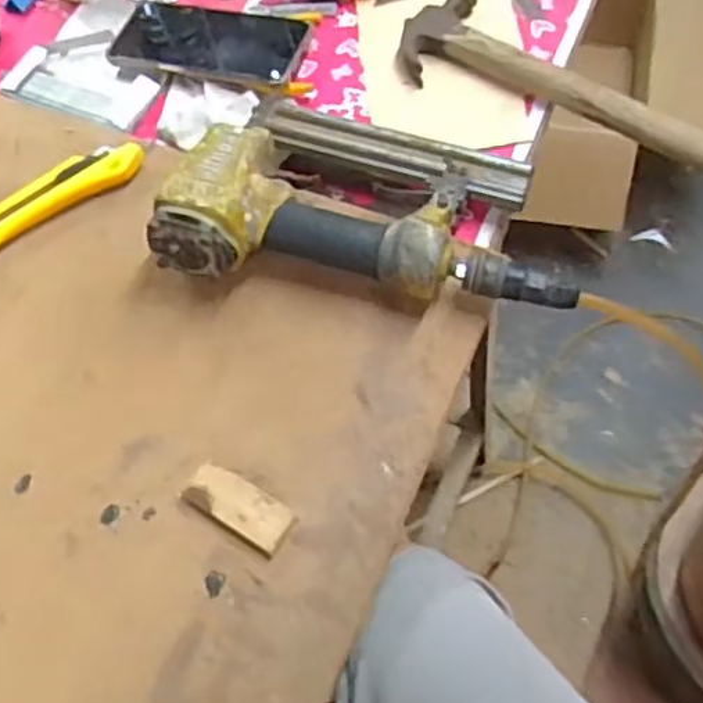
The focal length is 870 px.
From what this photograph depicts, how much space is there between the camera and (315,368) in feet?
1.863

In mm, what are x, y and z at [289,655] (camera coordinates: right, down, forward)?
(-35, 169, 492)

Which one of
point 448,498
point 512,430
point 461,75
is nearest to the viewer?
point 461,75

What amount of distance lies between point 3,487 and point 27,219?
19.8 cm

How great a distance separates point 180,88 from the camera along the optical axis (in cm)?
69.3

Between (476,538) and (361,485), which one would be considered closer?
(361,485)

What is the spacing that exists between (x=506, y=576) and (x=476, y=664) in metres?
0.617

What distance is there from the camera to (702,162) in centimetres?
58.1

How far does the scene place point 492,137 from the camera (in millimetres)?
644

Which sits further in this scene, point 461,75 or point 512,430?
point 512,430

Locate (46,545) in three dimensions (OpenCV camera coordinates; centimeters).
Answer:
(-18.4, 11.7, 53.3)

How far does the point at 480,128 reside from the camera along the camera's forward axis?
25.59 inches

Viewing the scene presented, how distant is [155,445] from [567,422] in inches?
31.38

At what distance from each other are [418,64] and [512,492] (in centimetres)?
62.9

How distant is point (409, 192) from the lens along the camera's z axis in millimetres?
593

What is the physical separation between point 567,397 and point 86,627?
0.848 metres

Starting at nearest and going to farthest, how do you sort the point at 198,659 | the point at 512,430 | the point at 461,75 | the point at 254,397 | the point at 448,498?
the point at 198,659 → the point at 254,397 → the point at 461,75 → the point at 448,498 → the point at 512,430

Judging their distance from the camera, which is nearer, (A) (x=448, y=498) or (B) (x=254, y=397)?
(B) (x=254, y=397)

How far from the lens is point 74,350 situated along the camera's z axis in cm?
59.1

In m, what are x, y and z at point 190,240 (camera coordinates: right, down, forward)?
(-0.103, -0.072, 0.558)

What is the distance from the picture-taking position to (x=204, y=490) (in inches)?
21.01

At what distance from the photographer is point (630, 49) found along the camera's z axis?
1.345 meters

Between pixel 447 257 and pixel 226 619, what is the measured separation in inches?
10.16
